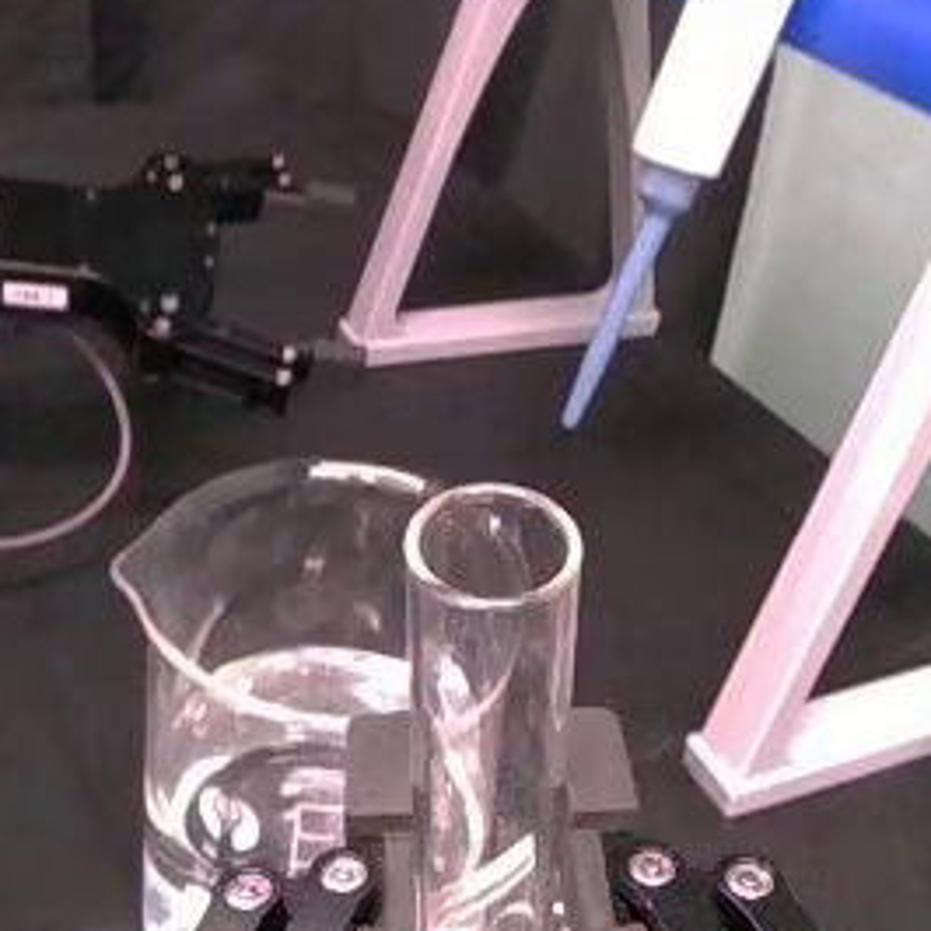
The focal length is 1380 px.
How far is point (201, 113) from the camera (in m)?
0.913
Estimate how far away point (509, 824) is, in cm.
14.0
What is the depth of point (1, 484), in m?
0.524
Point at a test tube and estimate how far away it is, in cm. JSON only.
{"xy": [495, 554], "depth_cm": 13.8}
